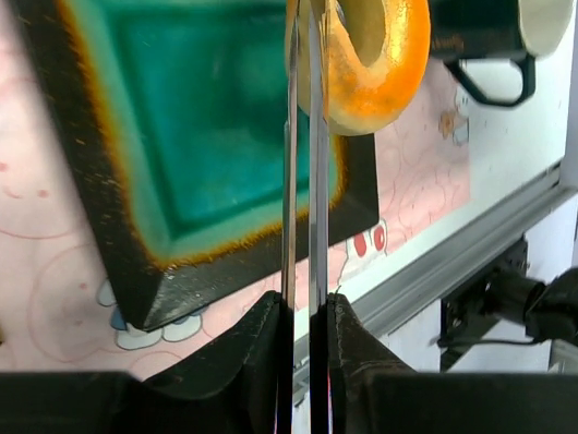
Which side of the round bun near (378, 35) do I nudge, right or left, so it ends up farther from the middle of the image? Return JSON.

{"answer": "left"}

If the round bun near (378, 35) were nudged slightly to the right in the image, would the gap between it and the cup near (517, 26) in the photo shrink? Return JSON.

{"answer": "yes"}

